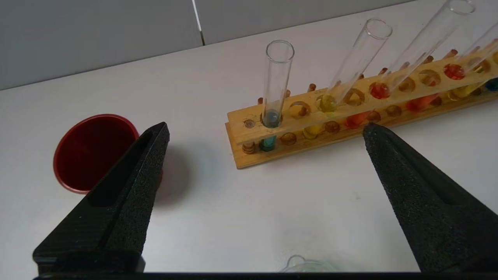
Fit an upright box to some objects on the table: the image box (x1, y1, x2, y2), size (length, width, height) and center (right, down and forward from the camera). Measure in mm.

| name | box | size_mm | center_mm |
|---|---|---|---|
| red cup | [53, 114, 139, 194] | [83, 49, 92] | [-160, 22, 286] |

